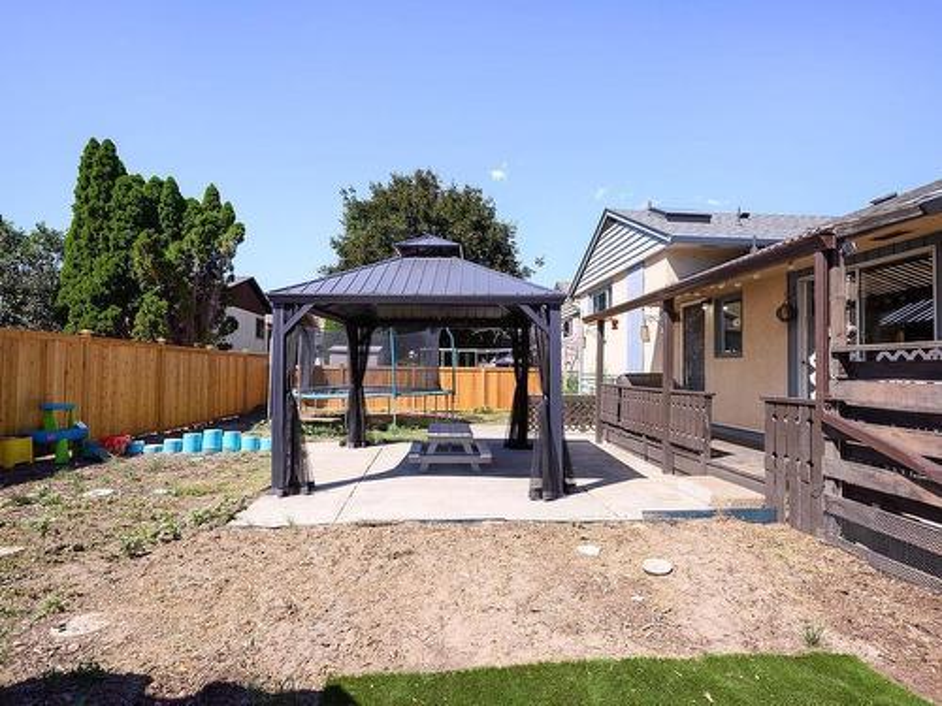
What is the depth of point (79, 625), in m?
3.67
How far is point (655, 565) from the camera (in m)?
4.58
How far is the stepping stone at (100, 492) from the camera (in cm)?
740.6
